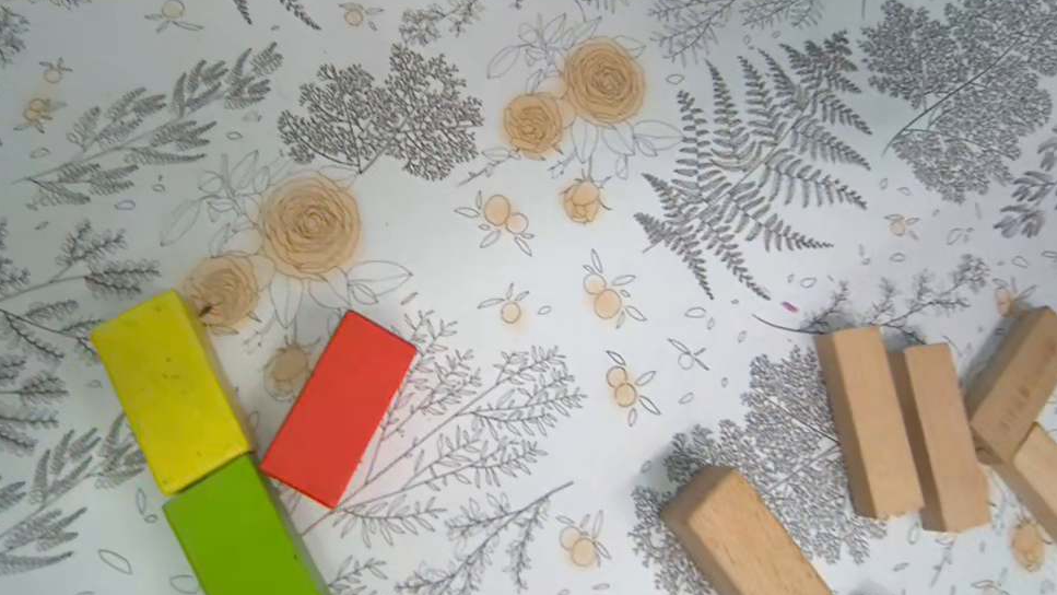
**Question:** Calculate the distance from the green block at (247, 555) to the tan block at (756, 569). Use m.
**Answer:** I'd say 0.182 meters.

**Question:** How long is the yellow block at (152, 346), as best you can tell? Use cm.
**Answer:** 5.8 centimeters end to end.

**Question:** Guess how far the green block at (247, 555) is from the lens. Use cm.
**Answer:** Roughly 24.2 centimeters.

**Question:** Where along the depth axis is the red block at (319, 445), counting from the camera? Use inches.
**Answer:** 10.0 inches or so.

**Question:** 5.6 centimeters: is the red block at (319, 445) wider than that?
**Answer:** No

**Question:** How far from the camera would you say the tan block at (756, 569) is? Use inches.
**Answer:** Estimated at 10.9 inches.

